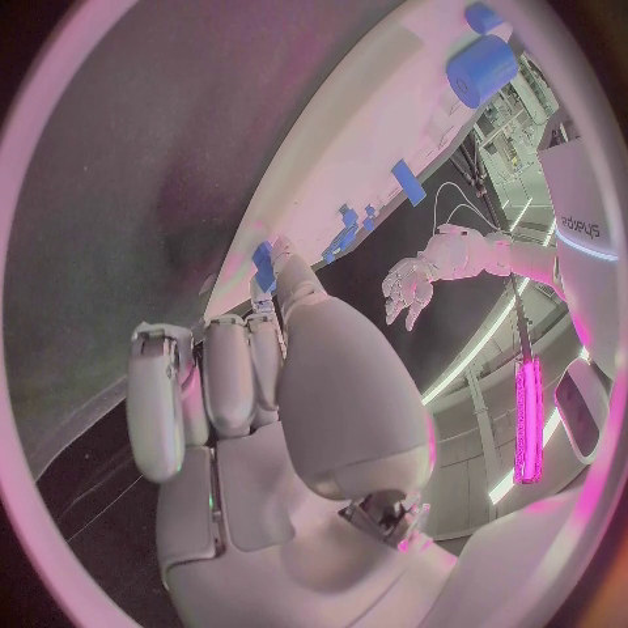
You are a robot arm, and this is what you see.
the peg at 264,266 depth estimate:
4.8 in
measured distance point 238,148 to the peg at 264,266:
2.8 in
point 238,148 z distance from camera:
2.1 in
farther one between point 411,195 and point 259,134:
point 411,195
